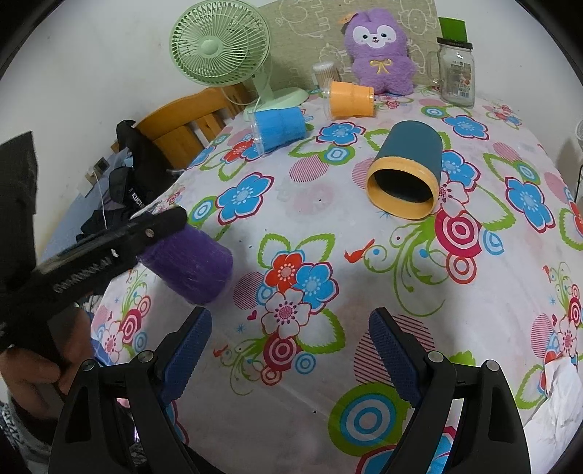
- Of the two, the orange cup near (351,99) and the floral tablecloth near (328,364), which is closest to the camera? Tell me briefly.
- That would be the floral tablecloth.
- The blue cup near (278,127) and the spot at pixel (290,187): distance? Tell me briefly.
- roughly 109 mm
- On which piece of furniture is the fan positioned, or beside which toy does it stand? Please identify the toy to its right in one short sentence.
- The fan stands to the left of a plush toy.
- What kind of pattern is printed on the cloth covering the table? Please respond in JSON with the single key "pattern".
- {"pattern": "floral"}
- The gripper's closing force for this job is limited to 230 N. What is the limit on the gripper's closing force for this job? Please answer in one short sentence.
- The gripper's closing force is limited to 230 N.
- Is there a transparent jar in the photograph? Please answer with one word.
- Yes
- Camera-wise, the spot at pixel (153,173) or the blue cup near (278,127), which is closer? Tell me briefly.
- The blue cup near (278,127) is closer.
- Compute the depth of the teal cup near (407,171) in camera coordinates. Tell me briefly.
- Roughly 147 mm.
